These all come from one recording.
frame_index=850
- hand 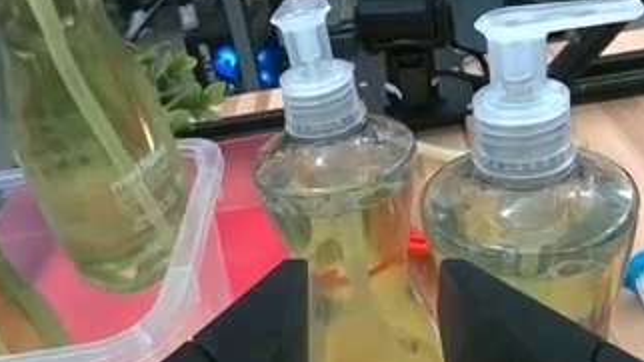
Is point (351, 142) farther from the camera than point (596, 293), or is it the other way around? Point (351, 142)
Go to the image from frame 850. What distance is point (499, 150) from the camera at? 17.8 cm
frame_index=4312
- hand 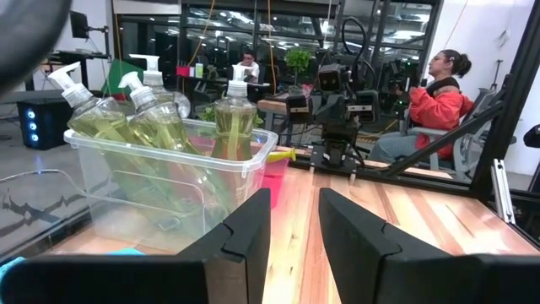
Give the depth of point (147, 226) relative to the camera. 35.6 cm
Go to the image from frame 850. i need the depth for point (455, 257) 18.2 cm
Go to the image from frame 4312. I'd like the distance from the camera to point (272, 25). 458.1 cm
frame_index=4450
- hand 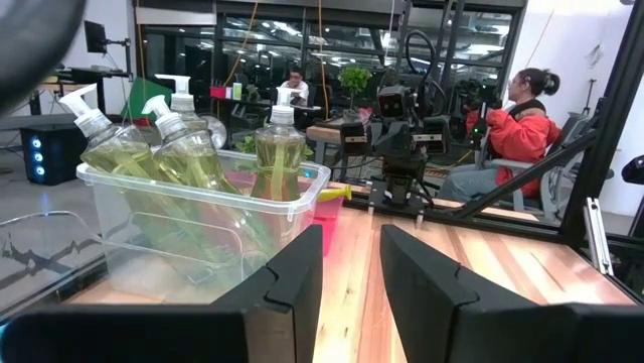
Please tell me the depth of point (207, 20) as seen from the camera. 488.2 cm
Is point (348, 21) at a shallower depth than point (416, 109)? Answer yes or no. No
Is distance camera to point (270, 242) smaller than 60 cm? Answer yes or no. Yes
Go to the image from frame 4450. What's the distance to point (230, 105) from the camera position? 464.0 cm
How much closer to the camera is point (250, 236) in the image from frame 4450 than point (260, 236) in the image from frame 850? 21.5 cm
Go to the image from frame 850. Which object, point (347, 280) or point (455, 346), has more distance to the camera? Point (347, 280)
